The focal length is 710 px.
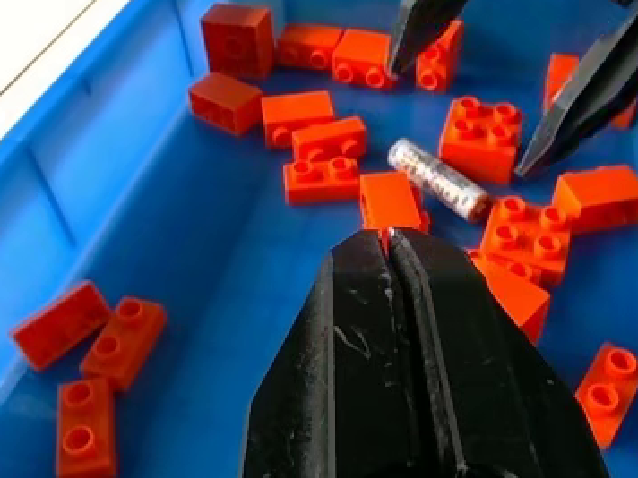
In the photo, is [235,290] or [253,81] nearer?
[235,290]

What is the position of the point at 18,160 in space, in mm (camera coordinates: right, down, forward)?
(-95, -25, 222)

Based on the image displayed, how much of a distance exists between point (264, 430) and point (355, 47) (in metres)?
0.287

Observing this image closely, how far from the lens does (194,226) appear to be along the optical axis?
272 millimetres

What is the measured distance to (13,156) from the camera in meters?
0.220

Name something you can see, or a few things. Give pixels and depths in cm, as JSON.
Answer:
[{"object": "battery", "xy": [438, 176], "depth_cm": 26.8}]

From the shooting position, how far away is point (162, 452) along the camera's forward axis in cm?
21.0

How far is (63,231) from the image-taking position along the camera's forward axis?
0.247m

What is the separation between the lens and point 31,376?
22.7 cm

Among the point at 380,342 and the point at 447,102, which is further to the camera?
the point at 447,102

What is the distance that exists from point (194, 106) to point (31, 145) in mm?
99

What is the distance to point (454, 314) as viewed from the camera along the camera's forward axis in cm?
7.1

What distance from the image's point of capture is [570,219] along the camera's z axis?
255 millimetres

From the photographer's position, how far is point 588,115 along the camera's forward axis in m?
0.247

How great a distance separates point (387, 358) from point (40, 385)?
0.187m

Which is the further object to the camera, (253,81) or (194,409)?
(253,81)

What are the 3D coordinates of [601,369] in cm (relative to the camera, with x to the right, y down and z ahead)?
(8.3, 3.9, 21.0)

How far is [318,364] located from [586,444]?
25 mm
